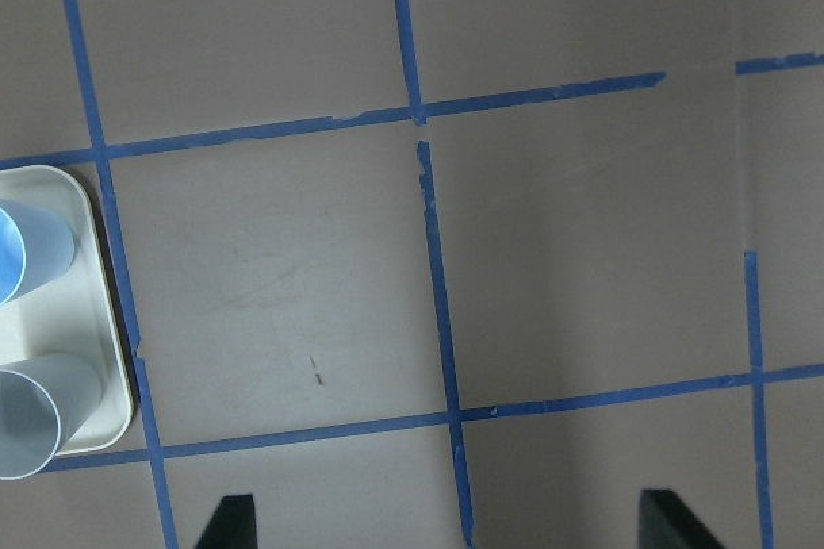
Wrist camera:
the cup at (x=22, y=407) left-right relation to gripper - Left
the cup at (x=22, y=407) along-axis distance ahead of gripper - 301 mm
